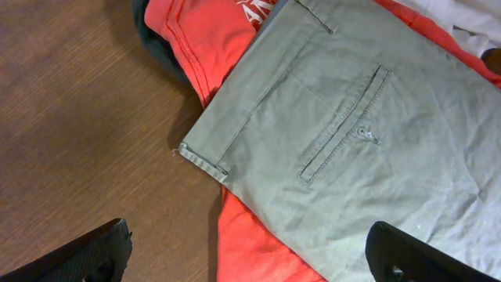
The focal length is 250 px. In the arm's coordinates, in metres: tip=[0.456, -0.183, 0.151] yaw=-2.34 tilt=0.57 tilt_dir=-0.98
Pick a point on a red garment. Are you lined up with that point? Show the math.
Red garment: at (196, 31)
Where the gripper would land: (228, 196)
Gap right in the picture: about -0.030 m
Gap up in the picture: about 0.138 m
Picture right, in the arm's axes = (cos(yaw), sin(yaw)) = (cos(-2.34), sin(-2.34)) = (-0.696, -0.718)
Picture up, in the arm's axes = (-sin(yaw), cos(yaw)) = (0.718, -0.696)
Move = gap right * picture right + gap up * picture up = -0.030 * (-0.696, -0.718) + 0.138 * (0.718, -0.696) = (0.120, -0.075) m
Goal = tip + move = (0.456, -0.183) + (0.120, -0.075) = (0.576, -0.258) m
Length of the move = sqrt(0.120^2 + (-0.075)^2) = 0.142 m
Lined up (within 0.02 m)? 0.142 >= 0.02, so no
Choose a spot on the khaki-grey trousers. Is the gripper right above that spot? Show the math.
Khaki-grey trousers: at (353, 134)
Where the gripper would land: (228, 196)
Gap right in the picture: about 0.116 m
Gap up in the picture: about 0.059 m
Picture right, in the arm's axes = (cos(yaw), sin(yaw)) = (cos(-2.34), sin(-2.34)) = (-0.696, -0.718)
Picture up, in the arm's axes = (-sin(yaw), cos(yaw)) = (0.718, -0.696)
Move = gap right * picture right + gap up * picture up = 0.116 * (-0.696, -0.718) + 0.059 * (0.718, -0.696) = (-0.038, -0.124) m
Goal = tip + move = (0.456, -0.183) + (-0.038, -0.124) = (0.418, -0.307) m
Length of the move = sqrt((-0.038)^2 + (-0.124)^2) = 0.130 m
Lined up (within 0.02 m)? 0.130 >= 0.02, so no
